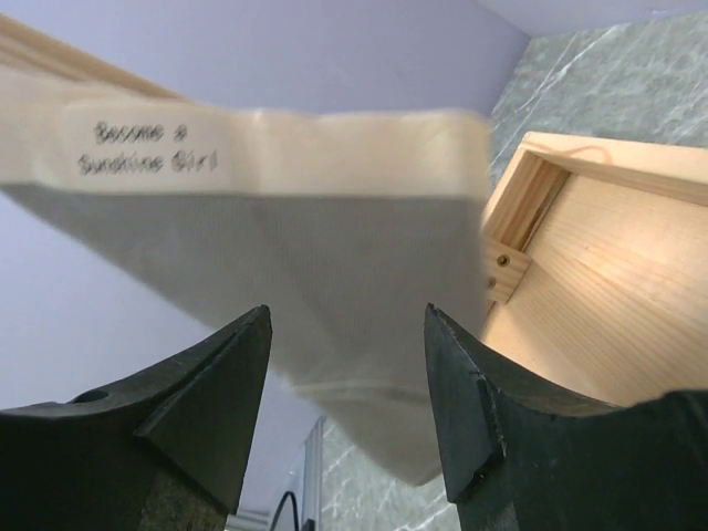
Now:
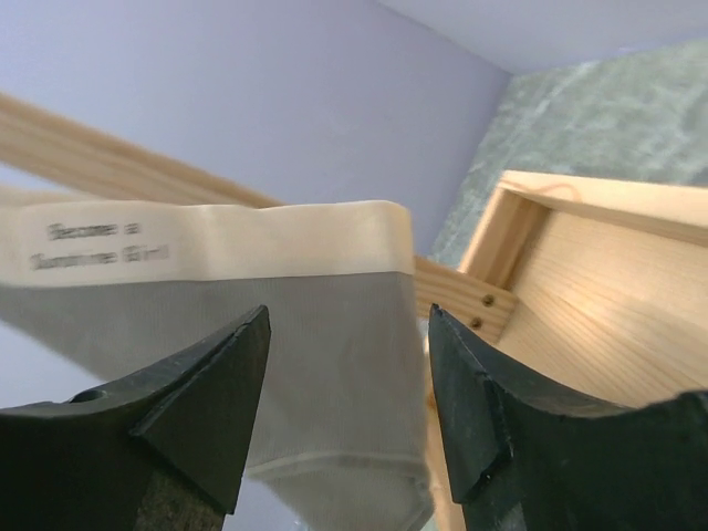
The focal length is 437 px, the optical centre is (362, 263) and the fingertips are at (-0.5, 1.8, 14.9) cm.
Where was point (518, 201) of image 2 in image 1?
[538, 164]
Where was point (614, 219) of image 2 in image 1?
[640, 183]
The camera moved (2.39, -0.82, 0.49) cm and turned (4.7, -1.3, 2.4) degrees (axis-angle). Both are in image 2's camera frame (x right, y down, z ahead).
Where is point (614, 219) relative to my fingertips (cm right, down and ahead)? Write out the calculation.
Same point in image 1: (640, 183)
Lens distortion: small
Without the rotation = (640, 183) rotated by (-4.7, 1.3, -2.4) degrees = (648, 207)
Disparity in x = 648 − 614 = 34 px
Pixels from centre = 648 − 362 = 286 px
Depth = (focal length × move right − pixels from centre × move ahead) / disparity = (437 × 2.39 − 286 × 0.49) / 34 = (1044.43 − 140.14) / 34 = 904.29 / 34 = 26.6 cm
Right of the camera ≈ 15.6 cm
Down from the camera ≈ -2.7 cm
From the fingertips = (right, down, depth) − fingertips = (15.6, -2.7, 26.6) − (-0.5, 1.8, 14.9) = (16.1, -4.5, 11.7) cm
Is that point where the fingertips would close? no
